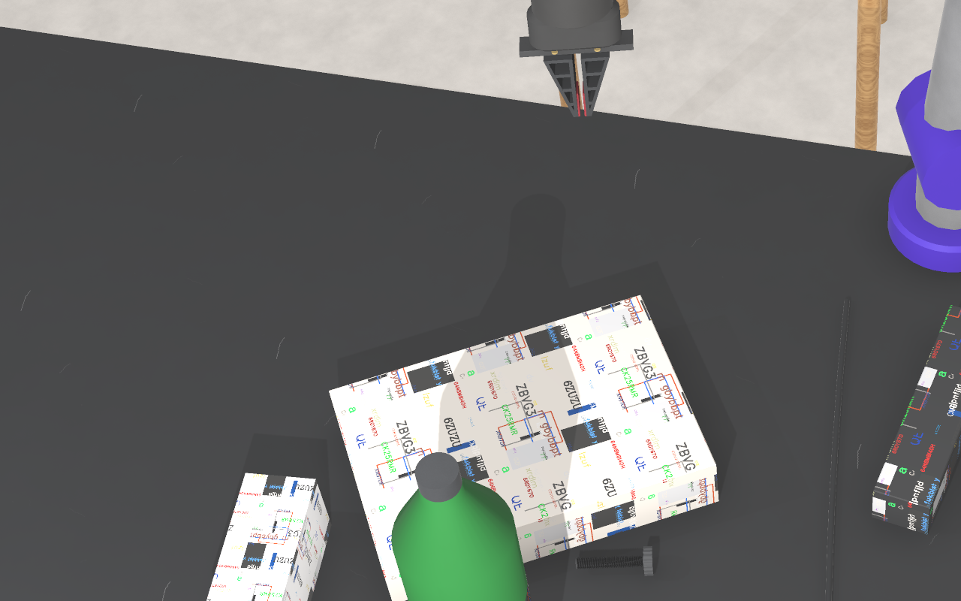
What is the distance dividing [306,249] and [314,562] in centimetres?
36.1

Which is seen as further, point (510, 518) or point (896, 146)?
point (896, 146)

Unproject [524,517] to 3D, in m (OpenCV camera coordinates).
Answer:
(0.035, 0.176, 1.627)

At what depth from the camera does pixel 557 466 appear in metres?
1.654

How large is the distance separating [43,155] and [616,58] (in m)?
1.138

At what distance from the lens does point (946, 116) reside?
1.684m

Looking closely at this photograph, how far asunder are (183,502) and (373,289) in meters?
0.274

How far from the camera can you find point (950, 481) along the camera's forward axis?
1662 millimetres

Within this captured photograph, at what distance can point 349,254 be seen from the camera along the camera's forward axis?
6.246 feet

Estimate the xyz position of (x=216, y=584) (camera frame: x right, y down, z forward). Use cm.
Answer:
(-21.0, 22.6, 160.7)

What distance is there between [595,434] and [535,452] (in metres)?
0.052

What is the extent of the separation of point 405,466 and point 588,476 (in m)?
0.154

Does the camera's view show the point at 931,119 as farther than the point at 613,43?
Yes

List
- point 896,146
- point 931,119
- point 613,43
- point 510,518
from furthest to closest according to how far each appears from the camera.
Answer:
point 896,146
point 931,119
point 613,43
point 510,518

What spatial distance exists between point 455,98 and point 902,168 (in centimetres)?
44.7

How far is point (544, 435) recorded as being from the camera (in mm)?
1676

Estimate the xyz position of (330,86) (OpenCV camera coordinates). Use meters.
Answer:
(-0.152, -0.218, 2.050)

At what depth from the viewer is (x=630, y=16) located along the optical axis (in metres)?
3.009

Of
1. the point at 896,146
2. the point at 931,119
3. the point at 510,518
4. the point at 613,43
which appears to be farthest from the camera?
the point at 896,146

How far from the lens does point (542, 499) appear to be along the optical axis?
5.367ft

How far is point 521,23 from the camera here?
3.030 metres

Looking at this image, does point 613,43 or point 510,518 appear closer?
point 510,518

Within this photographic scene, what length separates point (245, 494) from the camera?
5.438ft
